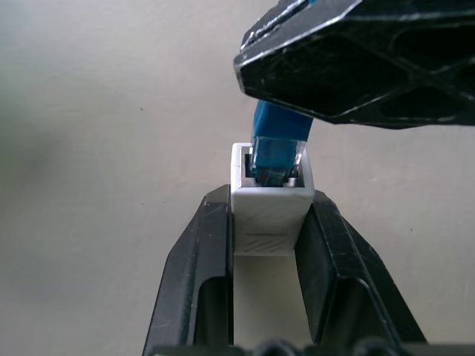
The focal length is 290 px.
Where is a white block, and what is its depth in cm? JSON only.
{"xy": [269, 214], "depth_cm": 7.8}
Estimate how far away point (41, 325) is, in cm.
8.6
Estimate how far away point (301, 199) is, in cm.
7.5
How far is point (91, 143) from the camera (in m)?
0.11
